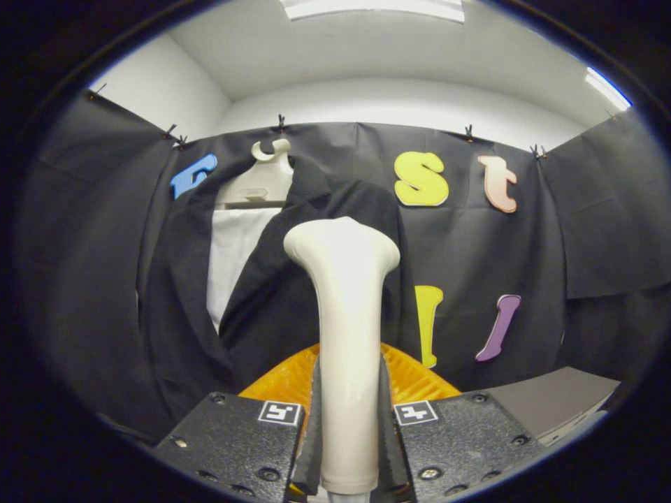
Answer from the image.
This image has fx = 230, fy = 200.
camera proximity the spot at pixel x=290, y=223 vs the spot at pixel x=335, y=407:
the spot at pixel x=335, y=407
camera proximity the spot at pixel x=410, y=387 vs the spot at pixel x=356, y=110:
the spot at pixel x=410, y=387
camera proximity the spot at pixel x=375, y=142 vs the spot at pixel x=340, y=330:
the spot at pixel x=340, y=330
direct distance the spot at pixel x=348, y=156–the spot at pixel x=375, y=142:
138 millimeters
range to the spot at pixel x=348, y=156:
763 millimeters
estimated 3D distance, the spot at pixel x=356, y=110 to the spot at pixel x=290, y=223:
1399 millimeters
spatial distance the spot at pixel x=340, y=330 to the spot at pixel x=410, y=387:
51 millimeters
